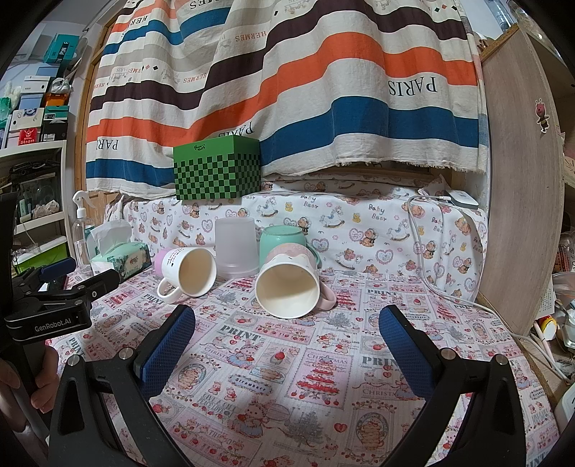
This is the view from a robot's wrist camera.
What's the depth of the surface at 148,105 in this frame (millimetres)? A rough figure will do. Format: JSON Answer: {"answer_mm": 446}
As seen in the photo, which lies farther from the camera: the surface at 362,70 or the surface at 333,223? Format: JSON Answer: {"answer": "surface at 333,223"}
Depth of the surface at 406,239 from the viewer (millimetres)? A rough figure will do. Format: JSON Answer: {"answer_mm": 383}
Give the depth of the surface at 244,342 relative to the camera. Give it in millimetres. A rough figure will do. Format: JSON Answer: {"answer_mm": 239}
What's the spatial distance between the surface at 244,342 and the surface at 300,347 (millimetres)? A rough figure will do. Format: JSON Answer: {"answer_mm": 65}
